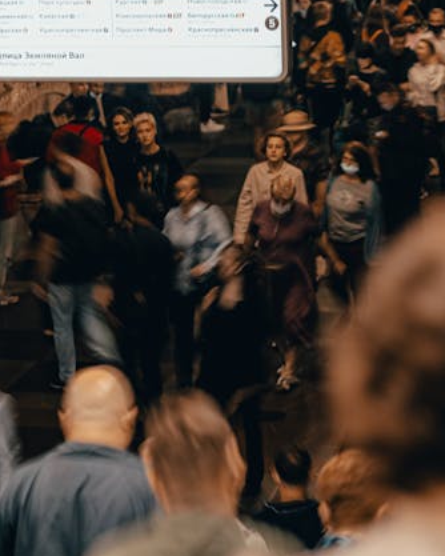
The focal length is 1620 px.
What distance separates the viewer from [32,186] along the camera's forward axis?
12.4 meters

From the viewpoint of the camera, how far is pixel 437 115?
1288 centimetres

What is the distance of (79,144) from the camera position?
8291mm

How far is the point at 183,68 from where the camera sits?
9703 mm

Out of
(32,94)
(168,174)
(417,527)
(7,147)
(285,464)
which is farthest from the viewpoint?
(32,94)

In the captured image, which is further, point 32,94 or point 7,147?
point 32,94

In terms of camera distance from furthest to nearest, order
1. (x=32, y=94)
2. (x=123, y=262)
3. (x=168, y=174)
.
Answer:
(x=32, y=94) → (x=168, y=174) → (x=123, y=262)

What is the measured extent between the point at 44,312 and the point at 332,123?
21.3 feet

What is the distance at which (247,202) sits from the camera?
29.2 feet

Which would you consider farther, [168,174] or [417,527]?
[168,174]

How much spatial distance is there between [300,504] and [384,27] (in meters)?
10.9

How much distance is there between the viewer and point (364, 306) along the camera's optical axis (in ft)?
3.82

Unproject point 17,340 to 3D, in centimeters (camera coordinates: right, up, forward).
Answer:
(-132, -40, 1042)

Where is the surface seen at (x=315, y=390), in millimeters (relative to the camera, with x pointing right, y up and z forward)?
(509, -616, 8883)

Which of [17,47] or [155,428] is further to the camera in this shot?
[17,47]

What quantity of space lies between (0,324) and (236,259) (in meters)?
4.38

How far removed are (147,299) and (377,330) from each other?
22.1 feet

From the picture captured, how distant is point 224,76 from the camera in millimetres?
9639

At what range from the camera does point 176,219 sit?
25.9 feet

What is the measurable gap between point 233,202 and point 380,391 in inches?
538

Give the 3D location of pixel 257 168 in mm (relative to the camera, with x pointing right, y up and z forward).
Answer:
(197, 610, 9031)

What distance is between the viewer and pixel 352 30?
18876 millimetres

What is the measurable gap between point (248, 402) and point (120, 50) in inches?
137
